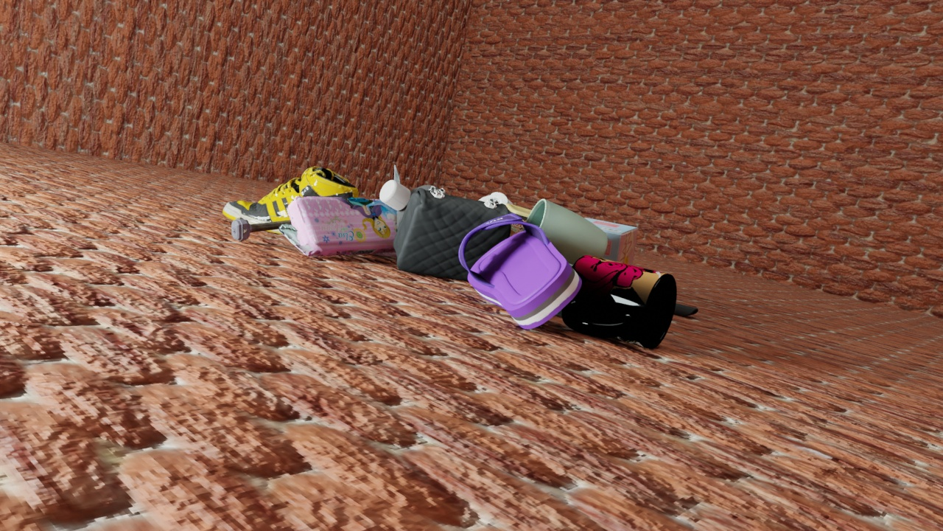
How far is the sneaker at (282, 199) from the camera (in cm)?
114.8
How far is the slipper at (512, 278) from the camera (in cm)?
78.6
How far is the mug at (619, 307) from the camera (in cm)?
72.8
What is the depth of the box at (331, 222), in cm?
101.2
